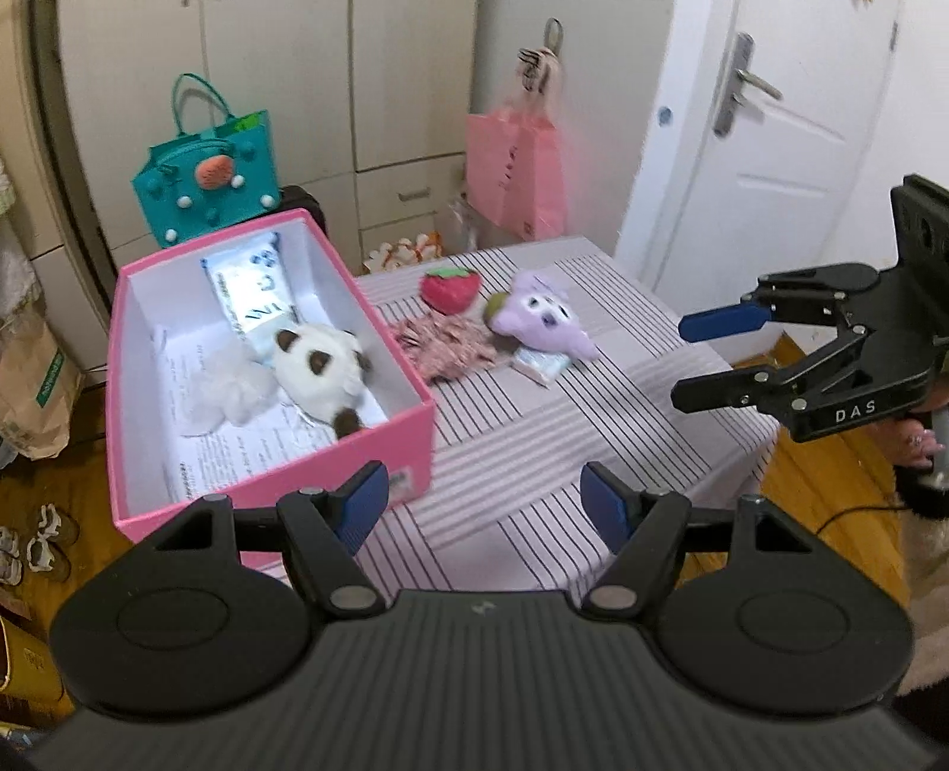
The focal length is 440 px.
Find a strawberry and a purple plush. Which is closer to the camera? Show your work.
Strawberry: pixel (449, 287), depth ≈ 44.9 cm
Purple plush: pixel (535, 314), depth ≈ 38.8 cm
Comparison: 38.8 < 44.9
Closer to the camera: purple plush
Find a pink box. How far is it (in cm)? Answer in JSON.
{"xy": [169, 319], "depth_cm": 37.6}
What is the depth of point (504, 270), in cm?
54.3
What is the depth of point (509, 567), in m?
0.287
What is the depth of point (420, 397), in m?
0.262
